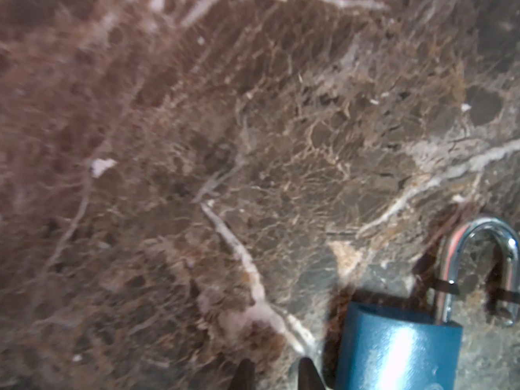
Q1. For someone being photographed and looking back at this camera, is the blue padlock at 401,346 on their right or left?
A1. left

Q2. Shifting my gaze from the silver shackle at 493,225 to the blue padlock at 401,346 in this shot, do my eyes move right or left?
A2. left

